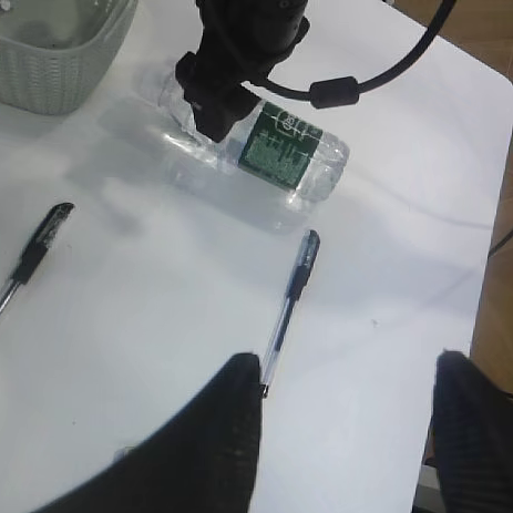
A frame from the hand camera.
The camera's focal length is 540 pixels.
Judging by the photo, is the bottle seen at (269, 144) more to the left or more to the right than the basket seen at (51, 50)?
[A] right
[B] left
[A]

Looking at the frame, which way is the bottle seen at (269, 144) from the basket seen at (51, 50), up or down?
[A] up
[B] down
[B]

